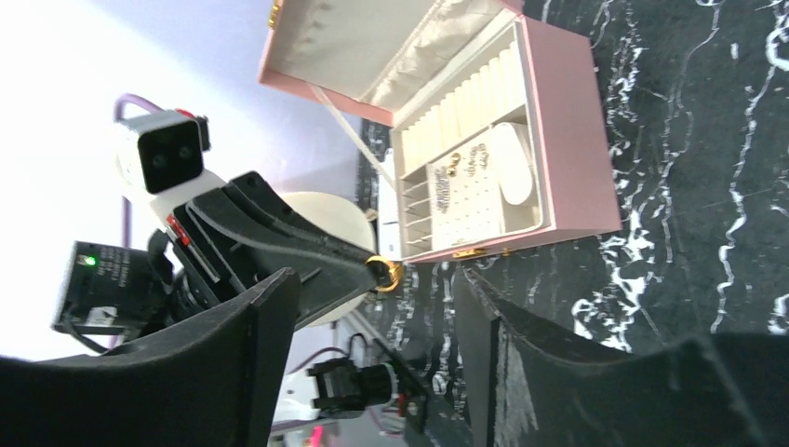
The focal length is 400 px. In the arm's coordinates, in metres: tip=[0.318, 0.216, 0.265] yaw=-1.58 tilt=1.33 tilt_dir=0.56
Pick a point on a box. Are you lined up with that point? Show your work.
Box: at (453, 70)
Spot straight below the gripper: (730, 267)
Error right in the picture ≈ -0.183 m
Error up in the picture ≈ 0.195 m
Picture right, in the arm's axes = (cos(yaw), sin(yaw)) = (cos(-1.58), sin(-1.58)) = (-0.009, -1.000)
Picture up, in the arm's axes = (-sin(yaw), cos(yaw)) = (1.000, -0.009)
Move = error right × picture right + error up × picture up = -0.183 × (-0.009, -1.000) + 0.195 × (1.000, -0.009) = (0.197, 0.181) m
New position = tip + move = (0.318, 0.216) + (0.197, 0.181) = (0.515, 0.397) m
Distance to move = √(0.197² + 0.181²) = 0.268 m
Lined up (within 0.02 m)? 0.268 ≥ 0.02, so no
